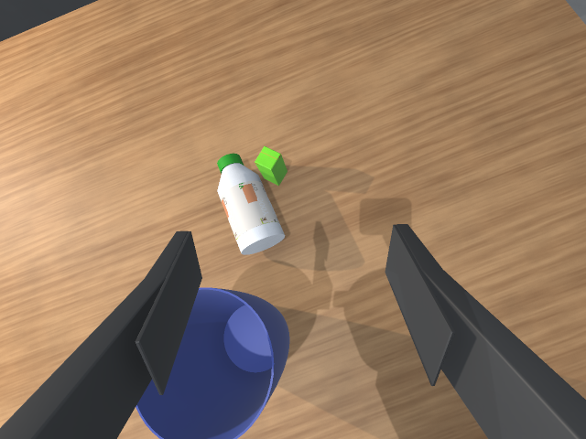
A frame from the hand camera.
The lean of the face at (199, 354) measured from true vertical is 6°.
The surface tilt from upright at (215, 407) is 3°.
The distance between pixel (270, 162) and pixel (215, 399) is 23.8 cm.
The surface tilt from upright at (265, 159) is 89°.
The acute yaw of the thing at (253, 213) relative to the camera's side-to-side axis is 67°.
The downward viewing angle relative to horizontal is 74°.
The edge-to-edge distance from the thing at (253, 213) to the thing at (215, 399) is 4.9 cm.
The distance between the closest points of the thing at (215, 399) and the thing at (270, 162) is 13.7 cm.
